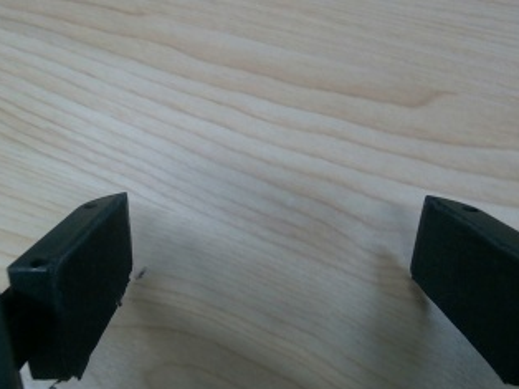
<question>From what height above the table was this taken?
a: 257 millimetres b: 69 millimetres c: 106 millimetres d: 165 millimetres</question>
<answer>c</answer>
